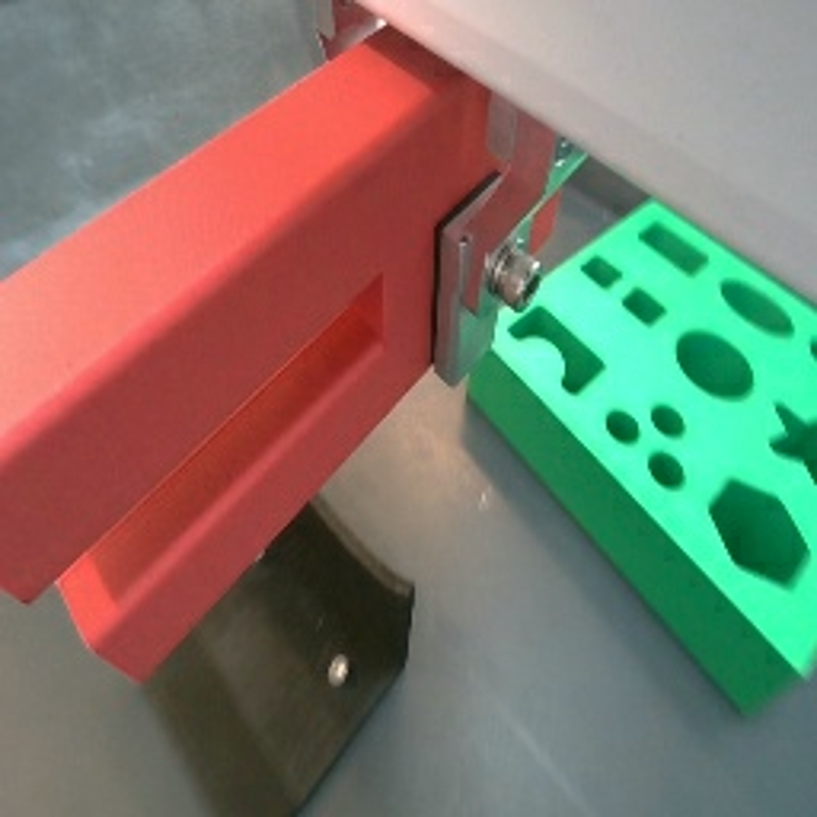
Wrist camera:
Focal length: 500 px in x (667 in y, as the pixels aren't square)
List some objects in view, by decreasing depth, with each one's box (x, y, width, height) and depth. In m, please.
1. green shape sorting block: [469, 201, 348, 511]; 0.333 m
2. black plastic part: [147, 507, 268, 310]; 0.265 m

